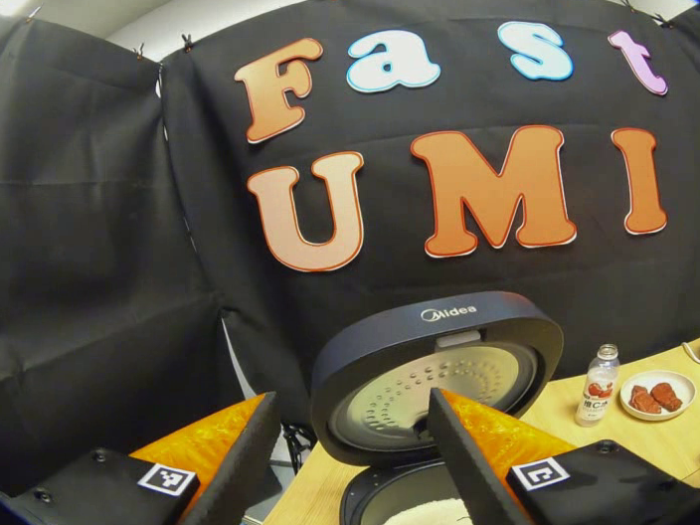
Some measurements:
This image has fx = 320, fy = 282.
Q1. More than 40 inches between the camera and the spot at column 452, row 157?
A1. No.

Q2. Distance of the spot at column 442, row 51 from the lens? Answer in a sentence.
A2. The depth of the spot at column 442, row 51 is 24.5 inches.

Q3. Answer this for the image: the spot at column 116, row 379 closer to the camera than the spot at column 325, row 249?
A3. Yes.

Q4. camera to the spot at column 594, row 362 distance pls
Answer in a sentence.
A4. The camera is separated from the spot at column 594, row 362 by 17.2 inches.

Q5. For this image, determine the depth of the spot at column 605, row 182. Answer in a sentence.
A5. The distance between the lens and the spot at column 605, row 182 is 22.3 inches.

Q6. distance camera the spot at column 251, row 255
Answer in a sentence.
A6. The distance between the lens and the spot at column 251, row 255 is 36.6 inches.

